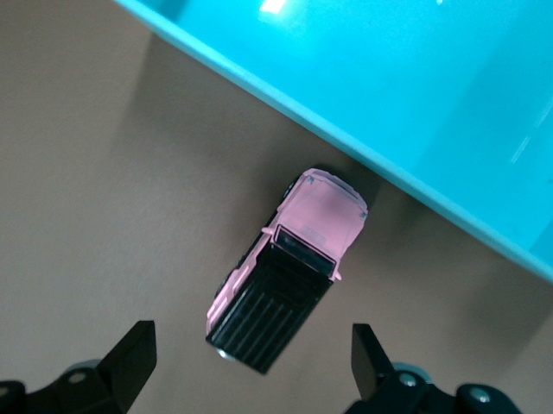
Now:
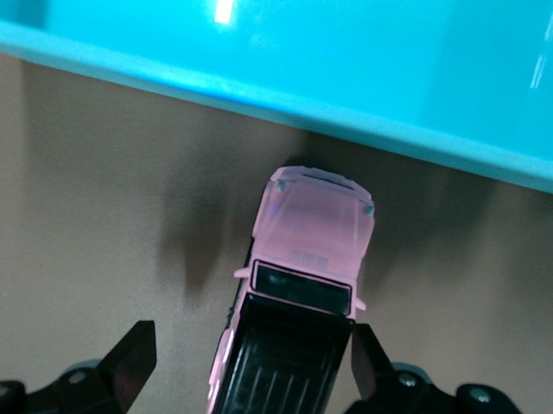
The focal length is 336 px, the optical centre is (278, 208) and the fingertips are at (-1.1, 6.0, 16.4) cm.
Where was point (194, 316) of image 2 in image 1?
[216, 252]
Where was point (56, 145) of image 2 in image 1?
[155, 100]
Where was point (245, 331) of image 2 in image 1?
[261, 266]
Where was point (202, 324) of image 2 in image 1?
[219, 259]
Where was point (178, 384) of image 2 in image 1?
[185, 301]
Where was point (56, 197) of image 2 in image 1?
[141, 137]
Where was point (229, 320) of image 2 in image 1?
[240, 262]
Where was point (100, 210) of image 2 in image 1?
[170, 156]
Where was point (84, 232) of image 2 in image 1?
[153, 169]
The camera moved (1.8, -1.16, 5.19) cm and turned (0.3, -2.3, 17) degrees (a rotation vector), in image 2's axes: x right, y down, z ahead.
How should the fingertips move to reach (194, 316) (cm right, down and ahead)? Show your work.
Same point in image 1: (216, 252)
Lens distortion: small
With the camera's turn undone = (216, 252) rotated by (-0.3, 2.3, -17) degrees = (245, 268)
Parallax in x = 245 - 194 = 51 px
Pixels from centre = 245 - 278 = -33 px
Depth = (focal length * move right - pixels from centre * move ahead) / parallax = (336 * 1.8 - (-33) * 5.19) / 51 = (604.8 - (-171.27)) / 51 = 776.07 / 51 = 15.2 cm
Right of the camera = (x - centre x) * depth / focal length = (194 - 278) * 15.2 / 336 = -3.8 cm
Down from the camera = (y - centre y) * depth / focal length = (316 - 208) * 15.2 / 336 = 4.9 cm
From the fingertips = (right, down, depth) - fingertips = (-3.8, 4.9, 15.2) - (-1.1, 6.0, 16.4) = (-2.7, -1.1, -1.2) cm
Is that point where the fingertips would close? maybe
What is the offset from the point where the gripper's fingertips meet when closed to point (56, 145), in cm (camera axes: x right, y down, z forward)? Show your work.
Same point in image 1: (155, 100)
Lens distortion: small
With the camera's turn undone = (155, 100) rotated by (-0.3, 2.3, -17) degrees = (145, 142)
Parallax in x = 145 - 56 = 89 px
Pixels from centre = 145 - 278 = -133 px
Depth = (focal length * move right - pixels from centre * move ahead) / parallax = (336 * 1.8 - (-133) * 5.19) / 89 = (604.8 - (-690.27)) / 89 = 1295.07 / 89 = 14.6 cm
Right of the camera: about -9.8 cm
Down from the camera: about -2.8 cm
From the fingertips = (right, down, depth) - fingertips = (-9.8, -2.8, 14.6) - (-1.1, 6.0, 16.4) = (-8.7, -8.8, -1.8) cm
Is that point where the fingertips would close? no
